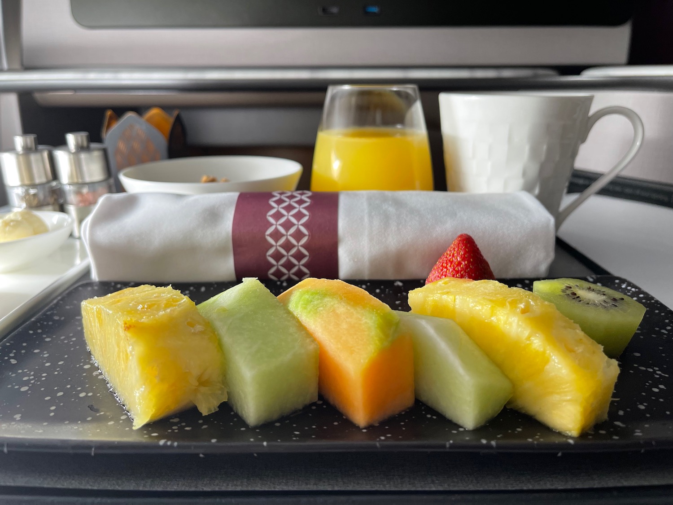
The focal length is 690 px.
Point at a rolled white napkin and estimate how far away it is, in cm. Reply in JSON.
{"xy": [310, 235], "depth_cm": 33.6}
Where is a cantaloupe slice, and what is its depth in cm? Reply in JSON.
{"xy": [355, 349], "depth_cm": 23.1}
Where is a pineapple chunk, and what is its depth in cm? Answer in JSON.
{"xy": [528, 350], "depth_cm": 22.9}
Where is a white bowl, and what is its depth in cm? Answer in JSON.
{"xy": [213, 167], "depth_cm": 45.6}
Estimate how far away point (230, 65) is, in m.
0.537
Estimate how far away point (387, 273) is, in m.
0.339
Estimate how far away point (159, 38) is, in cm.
53.1
